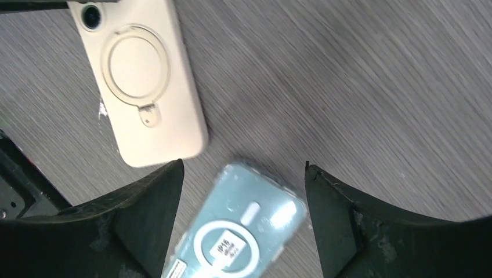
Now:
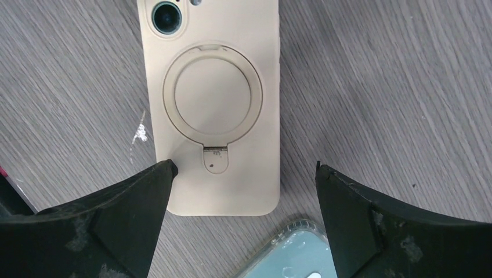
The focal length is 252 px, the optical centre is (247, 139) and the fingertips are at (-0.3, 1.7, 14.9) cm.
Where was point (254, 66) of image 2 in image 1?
[156, 35]
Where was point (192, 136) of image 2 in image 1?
[129, 101]
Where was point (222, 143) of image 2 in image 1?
[150, 101]
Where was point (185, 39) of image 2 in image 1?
[107, 29]
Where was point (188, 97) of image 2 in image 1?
[119, 72]
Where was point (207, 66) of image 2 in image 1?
[126, 45]
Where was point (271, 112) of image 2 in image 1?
[178, 67]
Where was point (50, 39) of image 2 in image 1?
[32, 55]
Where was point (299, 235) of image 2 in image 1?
[231, 170]
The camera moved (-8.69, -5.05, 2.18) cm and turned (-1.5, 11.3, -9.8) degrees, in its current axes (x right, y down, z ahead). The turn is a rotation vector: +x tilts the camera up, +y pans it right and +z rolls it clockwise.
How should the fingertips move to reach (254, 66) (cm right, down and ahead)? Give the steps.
In image 1: (156, 35)
Lens distortion: small
Corrected for the turn = (156, 35) rotated by (1.5, -11.3, 9.8) degrees = (116, -3)
Disparity in x = 116 - 254 = -138 px
Pixels from centre = 116 - 247 = -131 px
Depth = (focal length * move right - pixels from centre * move ahead) / disparity = (252 * (-8.69) - (-131) * 2.18) / (-138) = (-2189.88 - (-285.58)) / (-138) = -1904.3 / (-138) = 13.8 cm
Right of the camera = (x - centre x) * depth / focal length = (254 - 247) * 13.8 / 252 = 0.4 cm
Down from the camera = (y - centre y) * depth / focal length = (66 - 139) * 13.8 / 252 = -4.0 cm
From the fingertips = (right, down, depth) - fingertips = (0.4, -4.0, 13.8) - (-0.3, 1.7, 14.9) = (0.7, -5.7, -1.1) cm
If I closed now, would that point be between the fingertips? no
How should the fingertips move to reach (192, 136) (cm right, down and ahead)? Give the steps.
In image 1: (129, 101)
Lens distortion: small
Corrected for the turn = (129, 101) rotated by (1.5, -11.3, 9.8) degrees = (71, 62)
Disparity in x = 71 - 192 = -121 px
Pixels from centre = 71 - 247 = -176 px
Depth = (focal length * move right - pixels from centre * move ahead) / disparity = (252 * (-8.69) - (-176) * 2.18) / (-121) = (-2189.88 - (-383.68)) / (-121) = -1806.2 / (-121) = 14.9 cm
Right of the camera = (x - centre x) * depth / focal length = (192 - 247) * 14.9 / 252 = -3.3 cm
Down from the camera = (y - centre y) * depth / focal length = (136 - 139) * 14.9 / 252 = -0.2 cm
From the fingertips = (right, down, depth) - fingertips = (-3.3, -0.2, 14.9) - (-0.3, 1.7, 14.9) = (-3.0, -1.9, 0.0) cm
If I closed now, would that point be between the fingertips? maybe
